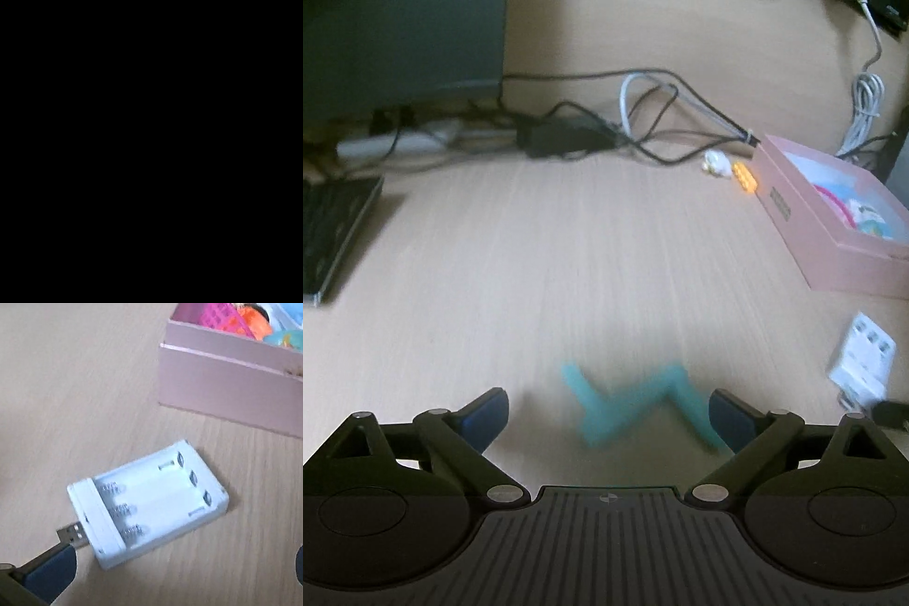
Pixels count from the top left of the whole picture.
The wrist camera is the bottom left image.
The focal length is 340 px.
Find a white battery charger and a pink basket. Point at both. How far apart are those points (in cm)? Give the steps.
White battery charger: at (147, 501), depth ≈ 18.1 cm
Pink basket: at (219, 313), depth ≈ 22.7 cm
Difference across the image ≈ 13.8 cm
Depth difference = 22.7 − 18.1 = 4.6 cm
Total distance = √(difference across the image² + depth difference²) = √(13.8² + 4.6²) = 14.5 cm
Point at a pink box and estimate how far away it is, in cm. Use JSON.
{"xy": [294, 399], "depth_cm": 20.6}
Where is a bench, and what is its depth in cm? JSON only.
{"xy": [44, 376], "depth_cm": 24.4}
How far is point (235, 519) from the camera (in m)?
0.19
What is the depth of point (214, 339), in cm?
18.9
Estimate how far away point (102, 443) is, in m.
0.21
